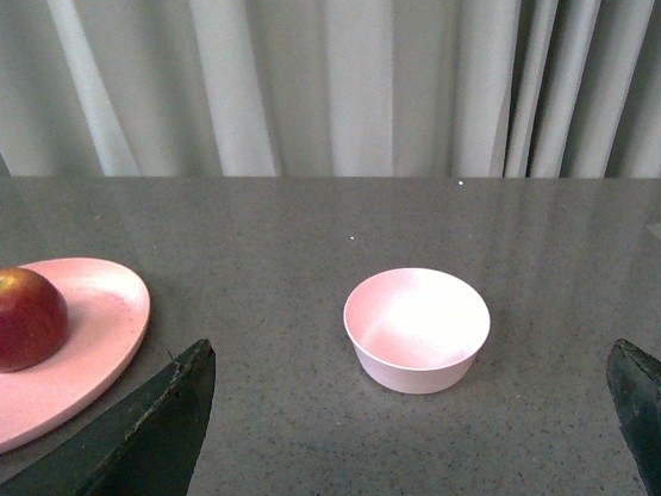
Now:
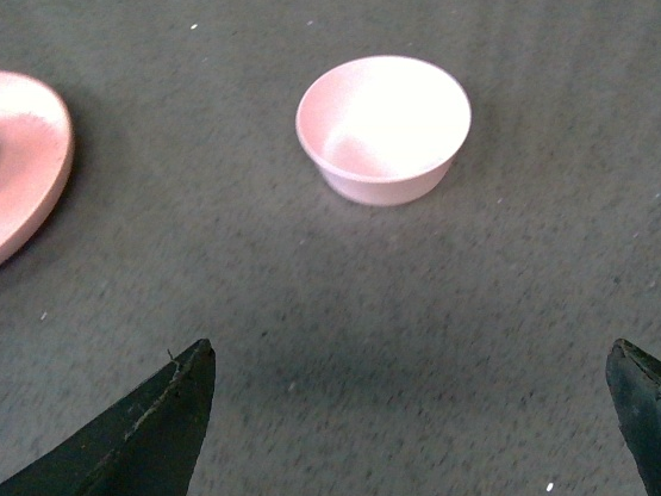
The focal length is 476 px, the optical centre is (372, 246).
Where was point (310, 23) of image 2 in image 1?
[352, 238]
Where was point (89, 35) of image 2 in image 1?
[170, 235]
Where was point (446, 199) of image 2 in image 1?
[469, 392]
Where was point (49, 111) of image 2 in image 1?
[131, 292]
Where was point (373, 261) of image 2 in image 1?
[404, 446]
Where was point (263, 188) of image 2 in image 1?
[306, 372]
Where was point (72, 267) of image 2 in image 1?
hidden
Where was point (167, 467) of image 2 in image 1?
on the gripper
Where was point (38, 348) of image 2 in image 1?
out of view
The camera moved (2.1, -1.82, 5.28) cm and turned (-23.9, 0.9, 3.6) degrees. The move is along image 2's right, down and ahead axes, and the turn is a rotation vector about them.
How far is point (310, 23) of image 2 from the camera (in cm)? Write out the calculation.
Same point in image 1: (352, 238)
Lens distortion: small
With the camera's turn undone = (352, 238) rotated by (23.9, -0.9, -3.6) degrees = (335, 27)
Parallax in x = 335 − 310 = 25 px
Pixels from centre = 335 − 372 = -37 px
Depth = (focal length × move right − pixels from centre × move ahead) / parallax = (476 × 2.1 − (-37) × 5.28) / 25 = (999.6 − (-195.36)) / 25 = 1194.96 / 25 = 47.8 cm
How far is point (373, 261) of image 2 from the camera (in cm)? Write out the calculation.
Same point in image 1: (404, 446)
Lens distortion: small
With the camera's turn undone = (404, 446) rotated by (23.9, -0.9, -3.6) degrees = (400, 235)
Parallax in x = 400 − 373 = 27 px
Pixels from centre = 400 − 372 = 28 px
Depth = (focal length × move right − pixels from centre × move ahead) / parallax = (476 × 2.1 − 28 × 5.28) / 27 = (999.6 − 147.84) / 27 = 851.76 / 27 = 31.5 cm
